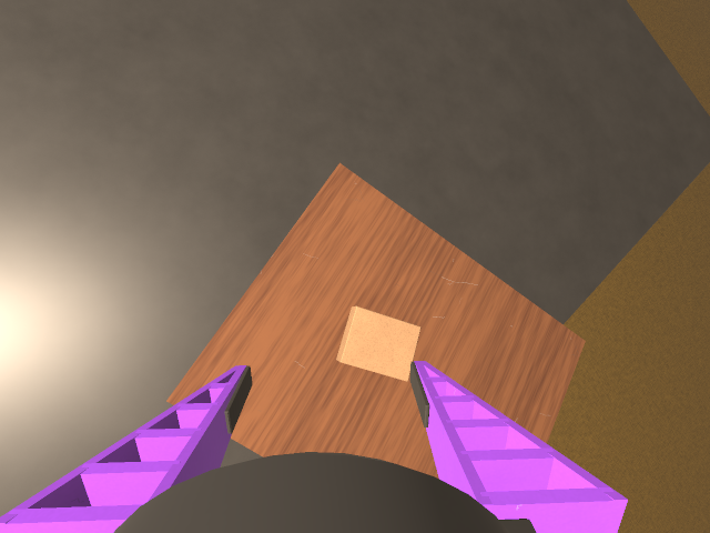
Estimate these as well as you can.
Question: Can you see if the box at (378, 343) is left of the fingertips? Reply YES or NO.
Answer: NO

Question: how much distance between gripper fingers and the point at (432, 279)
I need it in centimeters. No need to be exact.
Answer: 31 centimeters

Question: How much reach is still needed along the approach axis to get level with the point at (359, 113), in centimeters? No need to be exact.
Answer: 37 centimeters

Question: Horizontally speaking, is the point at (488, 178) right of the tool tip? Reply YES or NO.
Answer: YES

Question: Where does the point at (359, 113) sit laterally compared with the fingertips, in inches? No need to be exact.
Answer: right by 1 inch

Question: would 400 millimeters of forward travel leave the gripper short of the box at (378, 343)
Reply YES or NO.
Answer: NO

